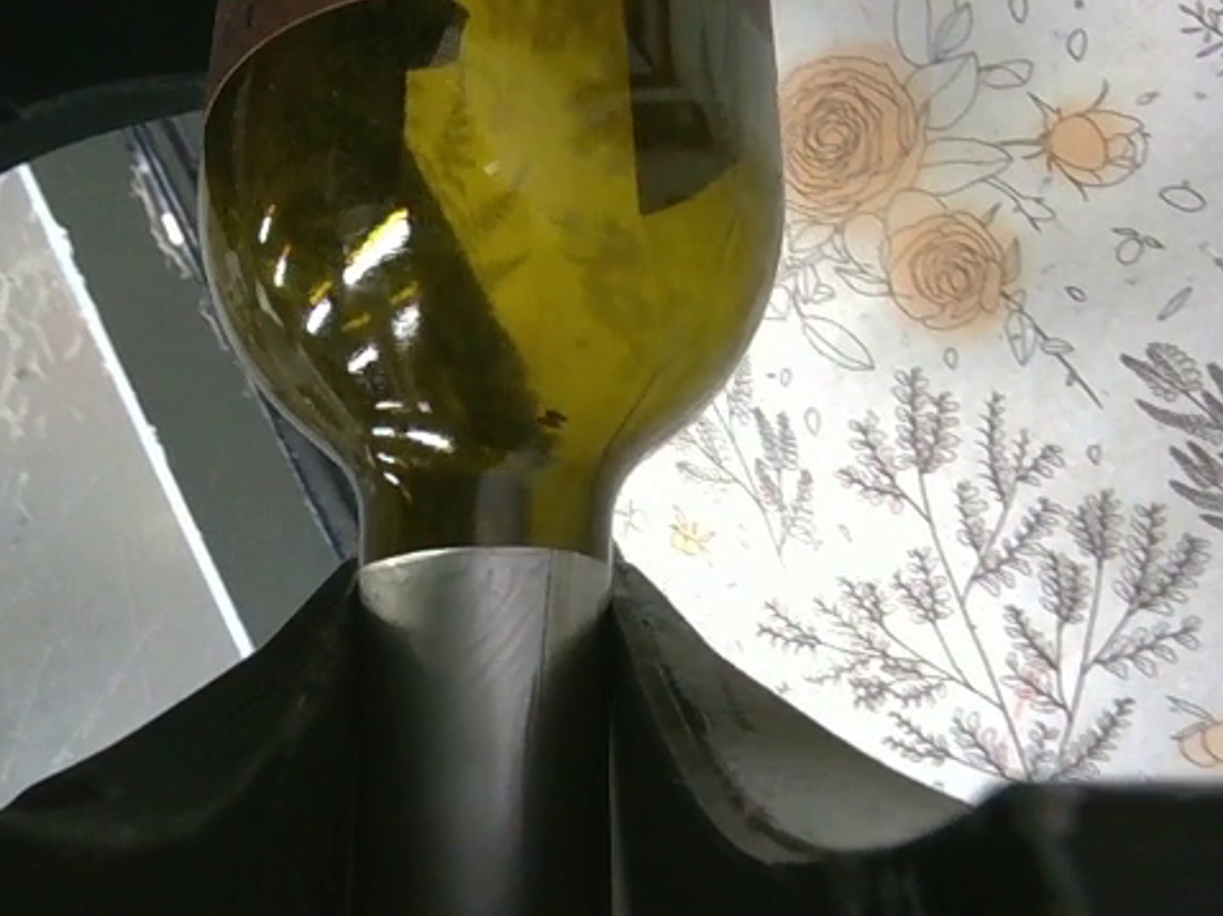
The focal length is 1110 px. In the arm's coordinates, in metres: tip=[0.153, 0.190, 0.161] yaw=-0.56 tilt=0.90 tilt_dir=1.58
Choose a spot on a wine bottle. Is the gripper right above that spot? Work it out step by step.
Wine bottle: at (489, 177)
Where the gripper would land: (846, 438)
Offset right in the image ≈ 0.015 m (as if seen from straight overhead; perspective puts the point's pixel left of the landing spot)
Offset up in the image ≈ 0.051 m
Image right, in the arm's axes = (cos(yaw), sin(yaw)) = (cos(-0.56), sin(-0.56)) = (0.847, -0.531)
Image up, in the arm's axes = (-sin(yaw), cos(yaw)) = (0.531, 0.847)
Move = offset right × image right + offset up × image up = 0.015 × (0.847, -0.531) + 0.051 × (0.531, 0.847) = (0.040, 0.035) m
Target = tip + move = (0.153, 0.190) + (0.040, 0.035) = (0.193, 0.225) m
Length of the move = √(0.040² + 0.035²) = 0.053 m
Lined up (within 0.02 m)? 0.053 ≥ 0.02, so no
